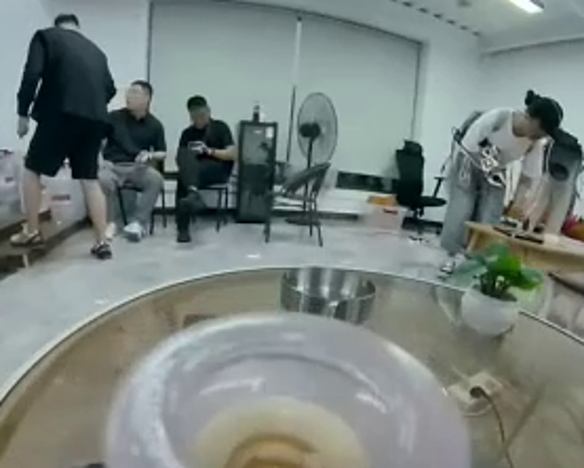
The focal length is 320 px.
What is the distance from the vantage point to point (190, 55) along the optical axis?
337.3 centimetres

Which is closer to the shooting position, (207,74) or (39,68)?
(39,68)

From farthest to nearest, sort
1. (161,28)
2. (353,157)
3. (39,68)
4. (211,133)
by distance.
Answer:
(353,157) → (161,28) → (211,133) → (39,68)

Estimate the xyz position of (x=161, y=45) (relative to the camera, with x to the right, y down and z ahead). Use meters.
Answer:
(-1.380, -2.182, 3.252)

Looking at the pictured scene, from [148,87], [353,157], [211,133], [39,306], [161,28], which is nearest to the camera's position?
[39,306]

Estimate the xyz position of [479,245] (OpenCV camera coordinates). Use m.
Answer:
(0.876, 0.029, 1.422)

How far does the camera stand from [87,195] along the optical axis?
1773 mm

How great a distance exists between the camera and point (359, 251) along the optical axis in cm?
263.0

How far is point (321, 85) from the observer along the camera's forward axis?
3.858 meters

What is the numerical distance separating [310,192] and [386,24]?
2672 millimetres

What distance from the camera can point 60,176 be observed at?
7.744 feet

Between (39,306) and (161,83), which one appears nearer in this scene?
(39,306)

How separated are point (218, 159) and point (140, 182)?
0.736m

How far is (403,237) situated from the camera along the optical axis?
355.5 centimetres

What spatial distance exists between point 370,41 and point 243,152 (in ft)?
7.642

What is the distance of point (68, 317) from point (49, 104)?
4.036 feet

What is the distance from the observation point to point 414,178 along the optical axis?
4047 mm

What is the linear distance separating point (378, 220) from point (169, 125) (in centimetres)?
263.9

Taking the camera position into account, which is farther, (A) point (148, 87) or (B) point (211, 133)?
(B) point (211, 133)

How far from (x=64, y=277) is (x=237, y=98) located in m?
2.895

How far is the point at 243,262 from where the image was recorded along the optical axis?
2.022m

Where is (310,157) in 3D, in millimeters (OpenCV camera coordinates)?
(212, -842, 3534)

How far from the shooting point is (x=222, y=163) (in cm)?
282.0
